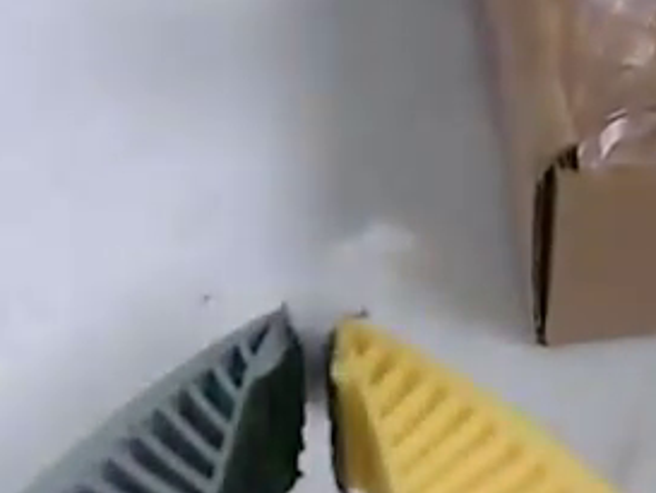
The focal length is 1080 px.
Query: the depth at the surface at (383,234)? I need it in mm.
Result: 188mm
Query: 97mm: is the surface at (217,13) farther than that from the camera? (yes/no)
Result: yes
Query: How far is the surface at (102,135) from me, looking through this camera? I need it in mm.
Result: 206mm
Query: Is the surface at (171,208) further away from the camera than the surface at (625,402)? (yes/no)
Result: yes
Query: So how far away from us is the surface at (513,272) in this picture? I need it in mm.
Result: 182mm
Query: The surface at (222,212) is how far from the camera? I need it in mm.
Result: 194mm
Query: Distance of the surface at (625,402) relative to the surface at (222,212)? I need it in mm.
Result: 76mm
